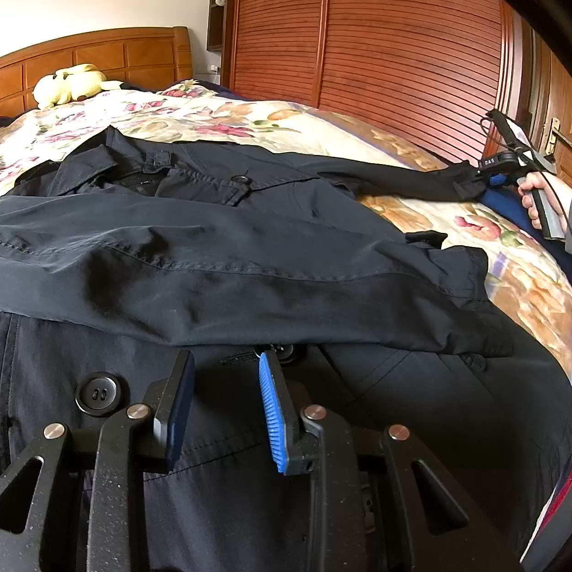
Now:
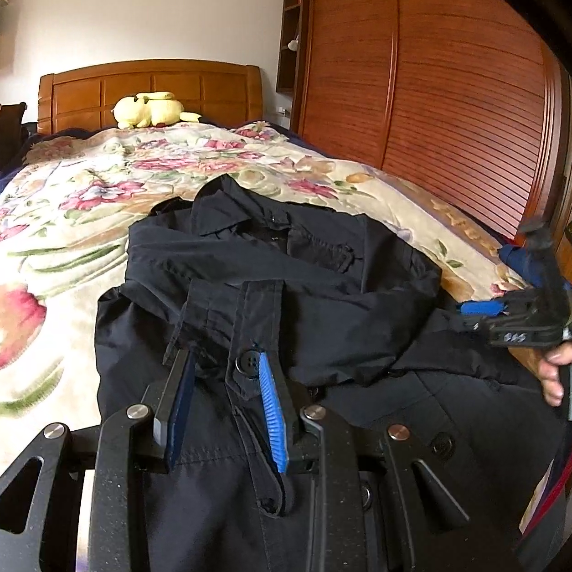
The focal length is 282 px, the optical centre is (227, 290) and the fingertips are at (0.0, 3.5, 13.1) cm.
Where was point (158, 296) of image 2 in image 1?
out of view
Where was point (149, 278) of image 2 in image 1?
out of view
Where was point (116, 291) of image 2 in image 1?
out of view
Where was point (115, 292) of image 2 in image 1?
out of view
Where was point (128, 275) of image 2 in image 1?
out of view
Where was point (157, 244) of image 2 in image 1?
[0, 217]
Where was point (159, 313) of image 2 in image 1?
out of view
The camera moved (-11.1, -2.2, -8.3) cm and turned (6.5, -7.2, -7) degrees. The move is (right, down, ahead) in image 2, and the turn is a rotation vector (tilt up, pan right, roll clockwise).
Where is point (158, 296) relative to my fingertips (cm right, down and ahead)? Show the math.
Match in image 1: out of view, so can't triangulate
Depth by eye ≈ 26.2 cm
Right of the camera = (x − centre x) × depth / focal length = (158 − 227) × 26.2 / 282 = -6.4 cm
Down from the camera = (y − centre y) × depth / focal length = (296 − 290) × 26.2 / 282 = 0.6 cm
From the fingertips = (right, down, depth) − fingertips = (-6.4, 0.6, 26.2) − (0.0, 3.5, 13.1) = (-6.4, -2.9, 13.1) cm
Between the fingers? no
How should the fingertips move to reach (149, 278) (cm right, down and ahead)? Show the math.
Match in image 1: out of view, so can't triangulate
Depth by eye ≈ 27.6 cm
Right of the camera ≈ -7.8 cm
Down from the camera ≈ -1.2 cm
From the fingertips = (right, down, depth) − fingertips = (-7.8, -1.2, 27.6) − (0.0, 3.5, 13.1) = (-7.8, -4.7, 14.5) cm
Between the fingers? no
